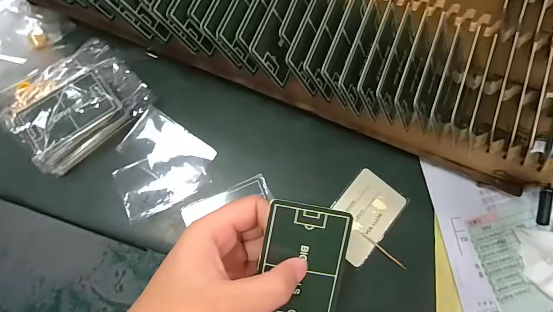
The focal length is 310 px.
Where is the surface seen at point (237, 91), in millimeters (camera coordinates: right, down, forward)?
(-43, -71, 348)

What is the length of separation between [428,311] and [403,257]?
0.05 metres

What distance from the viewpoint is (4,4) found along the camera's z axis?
1.145 ft

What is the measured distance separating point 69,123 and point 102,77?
0.186 ft

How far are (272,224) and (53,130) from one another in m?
0.24

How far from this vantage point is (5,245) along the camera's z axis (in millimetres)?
1000

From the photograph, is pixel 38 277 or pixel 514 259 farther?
pixel 38 277

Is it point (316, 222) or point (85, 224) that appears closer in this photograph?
point (316, 222)

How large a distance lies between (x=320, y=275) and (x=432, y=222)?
0.556 feet

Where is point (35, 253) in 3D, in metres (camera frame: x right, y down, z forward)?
(-0.773, 0.313, 1.016)

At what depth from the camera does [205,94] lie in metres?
0.35

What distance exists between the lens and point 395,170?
32.5 cm

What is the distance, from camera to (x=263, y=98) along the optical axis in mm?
344

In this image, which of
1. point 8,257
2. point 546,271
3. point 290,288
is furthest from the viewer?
point 8,257

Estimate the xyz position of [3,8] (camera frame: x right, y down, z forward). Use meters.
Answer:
(-0.302, -0.163, 0.349)

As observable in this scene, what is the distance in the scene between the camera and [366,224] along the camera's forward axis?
31.2 cm

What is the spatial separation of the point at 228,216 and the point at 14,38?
0.34m

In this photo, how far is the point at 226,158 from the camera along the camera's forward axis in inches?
13.03

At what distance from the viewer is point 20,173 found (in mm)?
315

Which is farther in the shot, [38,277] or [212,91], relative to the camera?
[38,277]

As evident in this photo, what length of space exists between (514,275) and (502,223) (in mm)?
48

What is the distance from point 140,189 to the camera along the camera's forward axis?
0.32 metres

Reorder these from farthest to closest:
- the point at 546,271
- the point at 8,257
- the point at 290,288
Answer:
the point at 8,257
the point at 546,271
the point at 290,288
